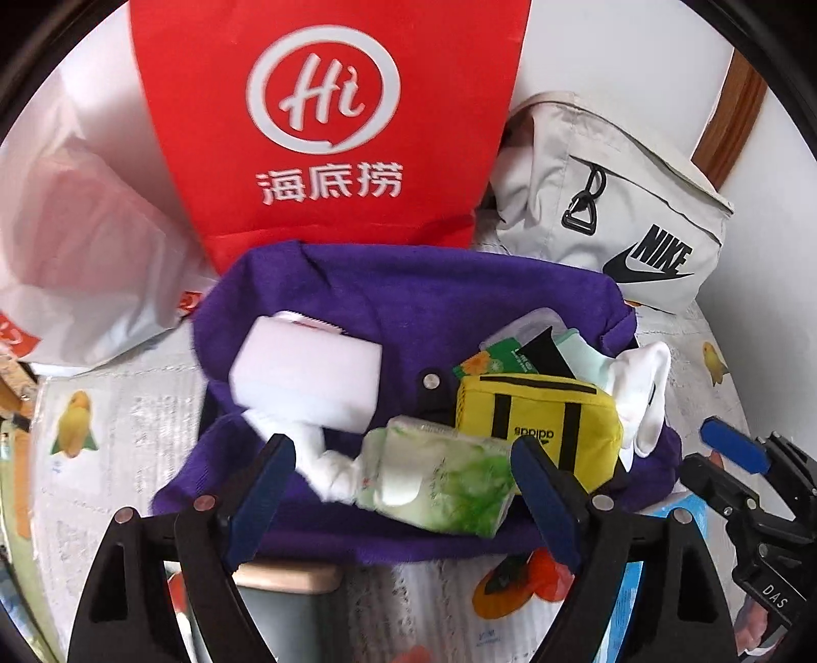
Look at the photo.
A sideways reach starts at the white sponge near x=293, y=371 and ends at the grey Nike pouch near x=591, y=189. Which image direction is that, left or right?
Answer:
Right.
If you reflected this image in a mirror held along its side edge, would the reflection show the white sponge to the left or right of the grey Nike pouch near x=591, y=189?
Answer:
Right.
Compared with the spot now at the image centre, does the yellow pouch near x=571, y=417 slip out of the picture earlier or later when the camera turns left?
Answer:
Earlier.
If only the right half of the picture were blacked out, would the yellow pouch near x=571, y=417 be mostly blacked out too?
Answer:
Yes.
Which of the white sponge or the grey Nike pouch near x=591, y=189 has the larger y coordinate if y increases upward in the image?
Answer:
The grey Nike pouch.
